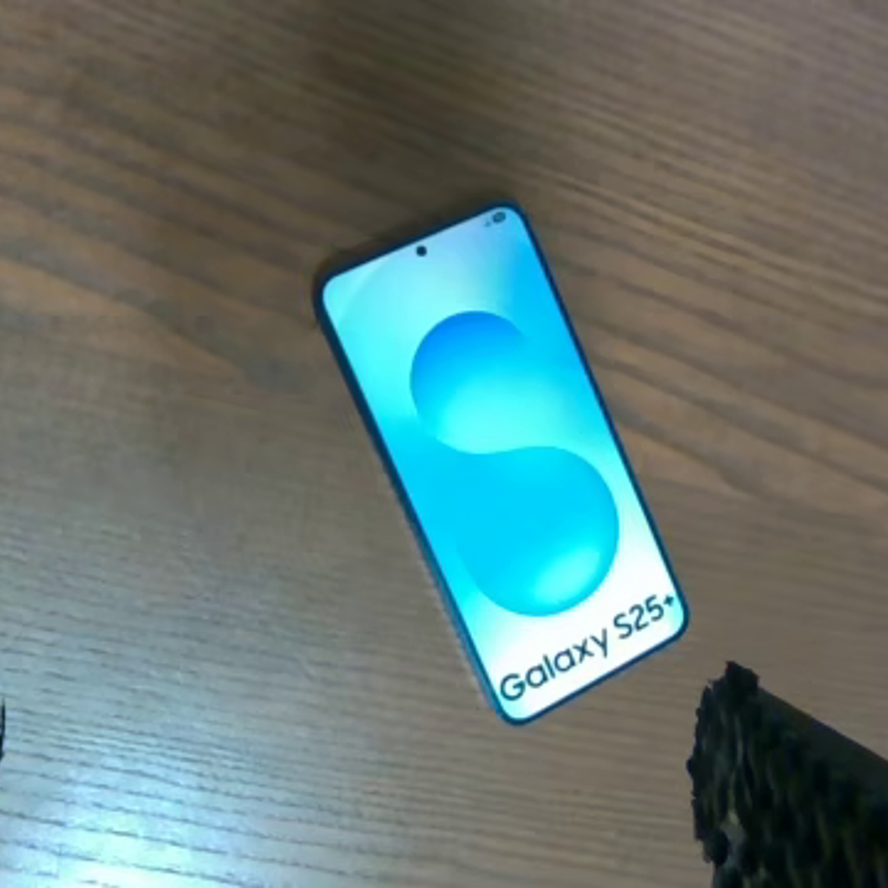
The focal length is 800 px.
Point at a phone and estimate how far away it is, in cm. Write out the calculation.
Pixel: (440, 309)
Endpoints: (409, 238), (603, 679)
Size in pixels = sqrt((603 - 409)**2 + (679 - 238)**2) = 482 px
True size ~ 15.7 cm
Depth = focal length * true size / size in pixels = 800 * 15.7 / 482 = 26.1 cm
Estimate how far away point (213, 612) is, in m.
0.246
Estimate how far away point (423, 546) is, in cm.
25.7
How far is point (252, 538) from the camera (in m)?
0.249
